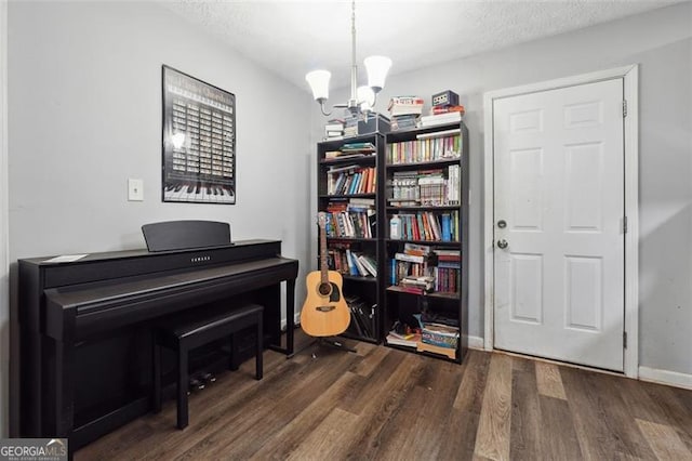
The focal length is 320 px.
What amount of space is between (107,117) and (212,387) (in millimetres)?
1700

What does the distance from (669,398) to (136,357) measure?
3128 millimetres

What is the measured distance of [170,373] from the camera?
1.94 m

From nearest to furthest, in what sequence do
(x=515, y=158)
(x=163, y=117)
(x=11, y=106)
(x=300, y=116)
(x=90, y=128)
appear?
(x=11, y=106) < (x=90, y=128) < (x=163, y=117) < (x=515, y=158) < (x=300, y=116)

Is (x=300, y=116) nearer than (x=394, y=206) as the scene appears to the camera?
No

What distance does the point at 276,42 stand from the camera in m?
2.40

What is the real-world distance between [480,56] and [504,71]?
24 cm

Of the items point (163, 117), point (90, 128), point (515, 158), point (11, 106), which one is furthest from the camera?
point (515, 158)

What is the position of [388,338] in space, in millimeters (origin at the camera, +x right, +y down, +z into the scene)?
(357, 900, 2664)

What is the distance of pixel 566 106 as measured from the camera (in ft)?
7.55

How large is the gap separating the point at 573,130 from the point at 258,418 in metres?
2.77

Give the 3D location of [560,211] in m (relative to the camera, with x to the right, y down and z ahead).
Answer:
(1.57, -0.14, 2.33)

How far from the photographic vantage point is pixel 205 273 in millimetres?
1856

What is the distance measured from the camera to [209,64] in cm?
232

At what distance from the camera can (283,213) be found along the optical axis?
3.02 m

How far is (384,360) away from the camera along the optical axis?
7.88ft

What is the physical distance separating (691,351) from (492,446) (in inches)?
62.3

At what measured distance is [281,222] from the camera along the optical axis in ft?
9.81

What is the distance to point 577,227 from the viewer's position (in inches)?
90.0

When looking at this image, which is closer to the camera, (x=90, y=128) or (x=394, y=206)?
(x=90, y=128)

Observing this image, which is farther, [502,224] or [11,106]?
[502,224]

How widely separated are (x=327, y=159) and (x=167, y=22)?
1467 mm

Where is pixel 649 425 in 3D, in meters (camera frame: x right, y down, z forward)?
(1.57, 1.01, 1.65)
